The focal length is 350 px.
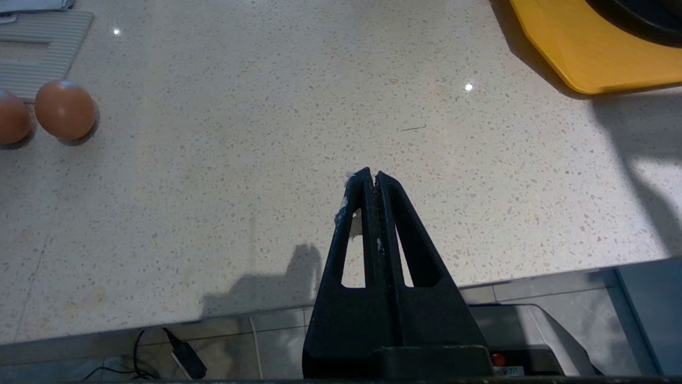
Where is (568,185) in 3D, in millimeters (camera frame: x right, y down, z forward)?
(207, -9, 313)

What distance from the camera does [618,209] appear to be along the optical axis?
0.997ft

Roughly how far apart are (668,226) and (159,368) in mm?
1156

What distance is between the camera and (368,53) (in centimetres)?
37.4

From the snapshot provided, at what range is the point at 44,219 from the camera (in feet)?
0.996

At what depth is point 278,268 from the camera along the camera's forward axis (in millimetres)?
286

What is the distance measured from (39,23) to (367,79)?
1.214ft

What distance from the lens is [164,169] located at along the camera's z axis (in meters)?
0.320

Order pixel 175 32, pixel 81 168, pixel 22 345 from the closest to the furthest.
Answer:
pixel 22 345
pixel 81 168
pixel 175 32

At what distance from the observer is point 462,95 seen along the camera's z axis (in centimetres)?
35.3

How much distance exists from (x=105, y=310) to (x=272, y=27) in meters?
0.323

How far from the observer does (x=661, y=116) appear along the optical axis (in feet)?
1.121

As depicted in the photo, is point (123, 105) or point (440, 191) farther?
point (123, 105)

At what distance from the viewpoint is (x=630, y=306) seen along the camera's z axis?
1027 millimetres

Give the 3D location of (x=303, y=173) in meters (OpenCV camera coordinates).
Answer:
(-0.034, -0.020, 0.317)

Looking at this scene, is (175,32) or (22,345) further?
(175,32)

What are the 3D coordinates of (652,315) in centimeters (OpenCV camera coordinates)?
(90.9, 35.0, 99.8)

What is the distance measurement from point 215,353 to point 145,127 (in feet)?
2.851

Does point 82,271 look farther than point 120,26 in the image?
No

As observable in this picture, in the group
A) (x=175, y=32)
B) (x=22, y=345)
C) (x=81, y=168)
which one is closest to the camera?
(x=22, y=345)

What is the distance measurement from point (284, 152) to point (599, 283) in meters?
1.169

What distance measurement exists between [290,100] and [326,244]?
153 millimetres

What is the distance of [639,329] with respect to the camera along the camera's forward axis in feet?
3.278
